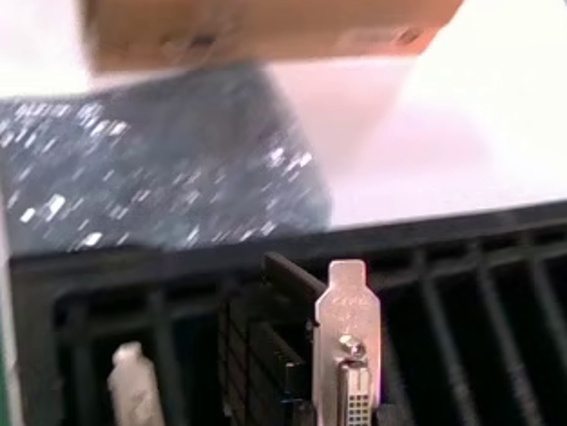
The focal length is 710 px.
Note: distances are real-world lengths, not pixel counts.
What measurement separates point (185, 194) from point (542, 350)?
0.875 ft

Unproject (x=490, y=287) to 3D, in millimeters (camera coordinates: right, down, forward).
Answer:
(127, 45, 435)

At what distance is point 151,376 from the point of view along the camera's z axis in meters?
0.354

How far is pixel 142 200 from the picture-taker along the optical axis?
51.9 centimetres

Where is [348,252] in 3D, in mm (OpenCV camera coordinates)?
(36, 22, 393)

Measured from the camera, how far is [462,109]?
65.1cm

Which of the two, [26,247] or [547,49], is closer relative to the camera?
[26,247]

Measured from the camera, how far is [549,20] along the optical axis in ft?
2.402

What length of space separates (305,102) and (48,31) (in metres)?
0.220

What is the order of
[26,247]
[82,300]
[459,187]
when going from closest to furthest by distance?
1. [82,300]
2. [26,247]
3. [459,187]

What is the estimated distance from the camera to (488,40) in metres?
0.696

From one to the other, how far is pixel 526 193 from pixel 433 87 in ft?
0.419

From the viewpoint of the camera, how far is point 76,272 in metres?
0.355

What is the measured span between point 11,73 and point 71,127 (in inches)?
2.91

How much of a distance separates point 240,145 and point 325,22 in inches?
4.95

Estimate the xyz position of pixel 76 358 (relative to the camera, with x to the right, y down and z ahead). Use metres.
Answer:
(-0.101, 0.071, 0.356)

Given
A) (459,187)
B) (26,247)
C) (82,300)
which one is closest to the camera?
(82,300)

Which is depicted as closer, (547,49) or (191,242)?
(191,242)

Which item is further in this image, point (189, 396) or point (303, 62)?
point (303, 62)

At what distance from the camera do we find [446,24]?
620 millimetres

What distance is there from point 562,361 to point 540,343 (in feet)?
0.056

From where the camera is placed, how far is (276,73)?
24.12 inches

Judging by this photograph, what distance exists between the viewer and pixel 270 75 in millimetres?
594
